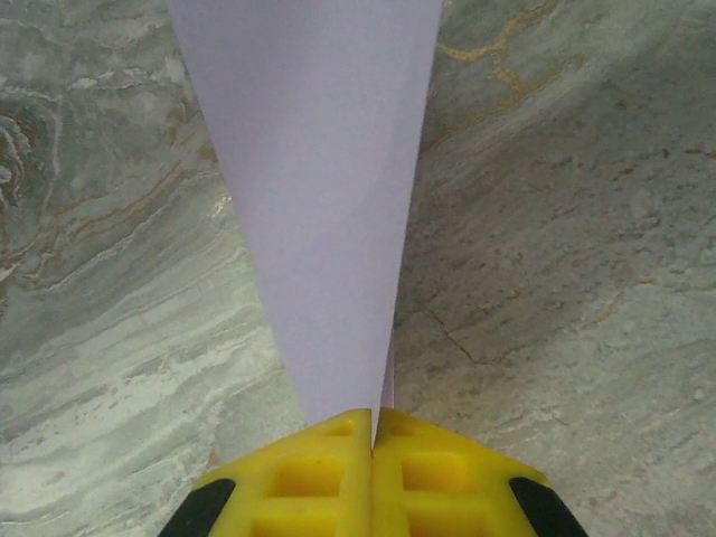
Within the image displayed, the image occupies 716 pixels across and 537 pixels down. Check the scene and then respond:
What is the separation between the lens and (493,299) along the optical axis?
109 millimetres

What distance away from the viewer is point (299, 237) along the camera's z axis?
120 millimetres

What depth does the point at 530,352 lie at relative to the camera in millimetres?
107

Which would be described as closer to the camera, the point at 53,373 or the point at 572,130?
the point at 572,130

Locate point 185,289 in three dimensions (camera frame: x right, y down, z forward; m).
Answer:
(-0.051, 0.006, 0.126)

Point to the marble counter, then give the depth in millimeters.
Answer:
(582, 281), 105 millimeters

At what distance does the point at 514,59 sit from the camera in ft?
0.366

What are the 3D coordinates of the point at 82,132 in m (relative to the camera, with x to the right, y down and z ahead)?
(-0.088, -0.043, 0.136)

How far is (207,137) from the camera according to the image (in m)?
0.127

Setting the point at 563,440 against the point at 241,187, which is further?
the point at 241,187

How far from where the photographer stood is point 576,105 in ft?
0.354

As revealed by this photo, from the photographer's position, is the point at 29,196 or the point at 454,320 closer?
the point at 454,320

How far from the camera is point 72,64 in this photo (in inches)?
5.46

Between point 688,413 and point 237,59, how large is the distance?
0.148 metres

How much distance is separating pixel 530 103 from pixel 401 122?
0.108 feet

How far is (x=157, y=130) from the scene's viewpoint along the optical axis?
0.131 meters

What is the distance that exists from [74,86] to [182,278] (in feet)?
0.241

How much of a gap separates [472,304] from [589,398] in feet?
0.114
